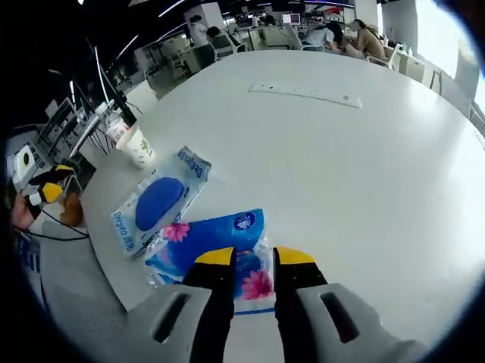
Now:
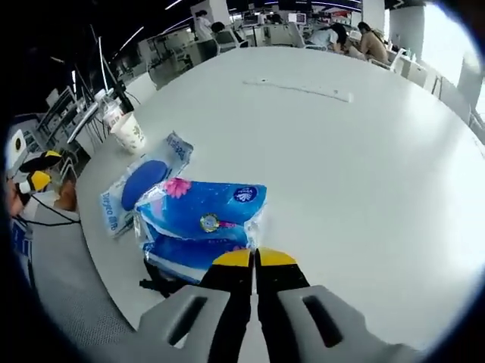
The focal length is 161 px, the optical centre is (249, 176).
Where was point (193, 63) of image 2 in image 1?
[191, 69]
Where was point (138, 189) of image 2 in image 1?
[153, 209]
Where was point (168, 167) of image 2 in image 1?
[184, 185]
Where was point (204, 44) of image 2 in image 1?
[201, 49]
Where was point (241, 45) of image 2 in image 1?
[238, 49]
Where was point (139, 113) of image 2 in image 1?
[143, 125]
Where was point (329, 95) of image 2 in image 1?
[336, 101]
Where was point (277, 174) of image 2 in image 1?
[297, 188]
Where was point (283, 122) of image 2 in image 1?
[296, 133]
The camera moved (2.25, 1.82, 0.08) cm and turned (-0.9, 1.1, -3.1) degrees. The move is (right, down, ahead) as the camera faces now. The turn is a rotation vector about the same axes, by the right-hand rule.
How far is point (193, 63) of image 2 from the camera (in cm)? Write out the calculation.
In image 1: (191, 69)
Lens distortion: too large to triangulate
Estimated depth ~ 324.4 cm
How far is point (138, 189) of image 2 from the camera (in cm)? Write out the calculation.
In image 1: (153, 209)
Lens distortion: too large to triangulate
Estimated depth ~ 22.2 cm
